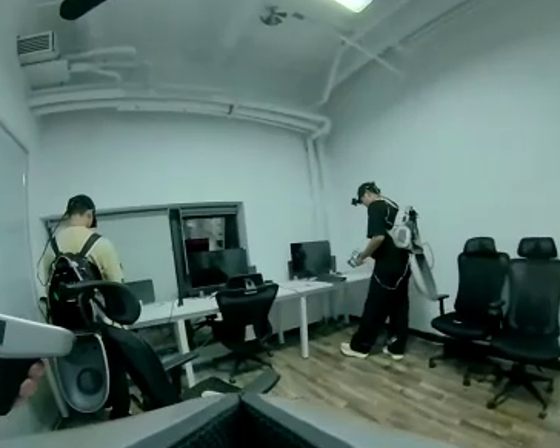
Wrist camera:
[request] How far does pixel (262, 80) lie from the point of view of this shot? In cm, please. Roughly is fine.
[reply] ~296 cm.
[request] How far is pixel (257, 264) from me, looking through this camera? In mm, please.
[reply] ~2771 mm.
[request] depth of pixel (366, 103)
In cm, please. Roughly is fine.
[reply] ~299 cm.
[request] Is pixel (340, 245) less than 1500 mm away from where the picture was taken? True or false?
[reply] False.
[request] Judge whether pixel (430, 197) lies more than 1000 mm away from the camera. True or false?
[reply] True.
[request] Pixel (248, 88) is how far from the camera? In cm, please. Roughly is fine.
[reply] ~286 cm.
